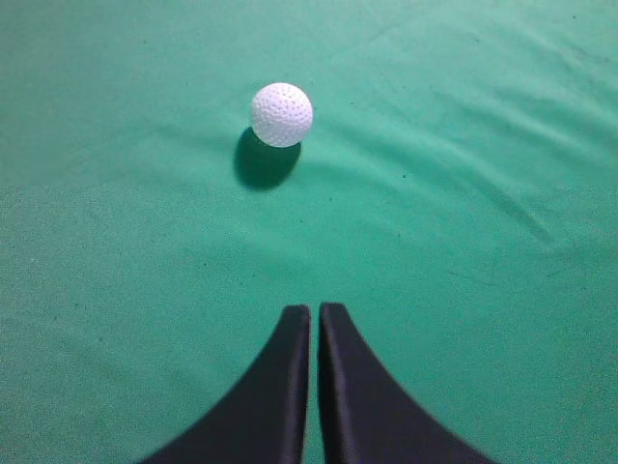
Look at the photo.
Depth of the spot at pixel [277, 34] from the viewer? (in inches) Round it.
12 inches

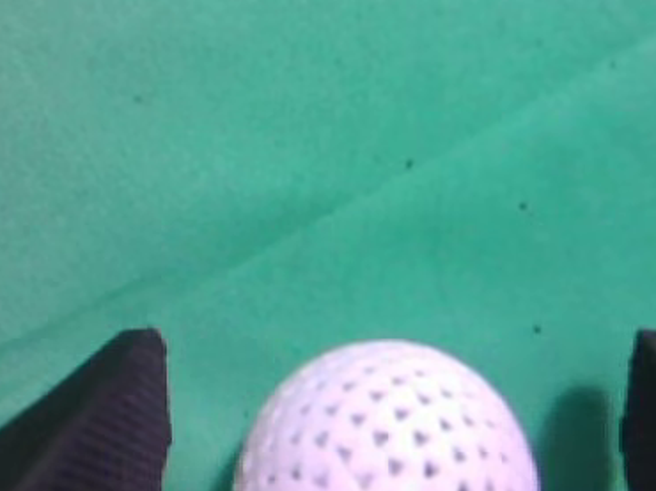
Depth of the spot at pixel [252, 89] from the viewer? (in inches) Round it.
5 inches

